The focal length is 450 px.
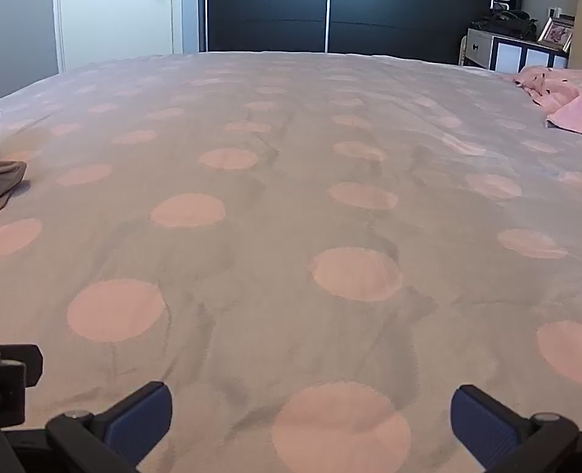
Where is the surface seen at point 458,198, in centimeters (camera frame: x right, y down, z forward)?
(18.5, -4.5, 47.9)

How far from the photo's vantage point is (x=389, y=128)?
2.314ft

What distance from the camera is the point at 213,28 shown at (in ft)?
7.946

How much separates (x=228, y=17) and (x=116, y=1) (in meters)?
0.695

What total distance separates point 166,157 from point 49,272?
0.268 meters

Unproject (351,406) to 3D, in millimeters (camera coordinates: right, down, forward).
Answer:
(33, 93, 235)

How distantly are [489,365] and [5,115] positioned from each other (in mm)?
1073

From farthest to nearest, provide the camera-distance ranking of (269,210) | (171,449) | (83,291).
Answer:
1. (269,210)
2. (83,291)
3. (171,449)

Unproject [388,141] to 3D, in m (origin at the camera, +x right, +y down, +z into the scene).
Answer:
(0.141, -0.141, 0.648)

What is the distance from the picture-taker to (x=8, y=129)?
2.507ft

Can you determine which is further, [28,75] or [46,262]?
[28,75]

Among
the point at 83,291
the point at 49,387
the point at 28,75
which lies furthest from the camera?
the point at 28,75

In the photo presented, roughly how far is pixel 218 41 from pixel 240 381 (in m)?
2.554

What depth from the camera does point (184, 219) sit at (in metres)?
0.420

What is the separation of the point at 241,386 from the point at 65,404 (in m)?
0.106

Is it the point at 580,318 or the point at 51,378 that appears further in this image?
the point at 580,318

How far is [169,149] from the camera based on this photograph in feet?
1.947

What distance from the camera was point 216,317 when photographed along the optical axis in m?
0.299

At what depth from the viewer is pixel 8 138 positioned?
2.291 ft

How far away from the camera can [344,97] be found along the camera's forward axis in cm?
89.8

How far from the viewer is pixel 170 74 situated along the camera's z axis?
1.154 m

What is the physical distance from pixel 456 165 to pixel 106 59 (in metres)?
2.552

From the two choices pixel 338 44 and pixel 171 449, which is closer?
pixel 171 449
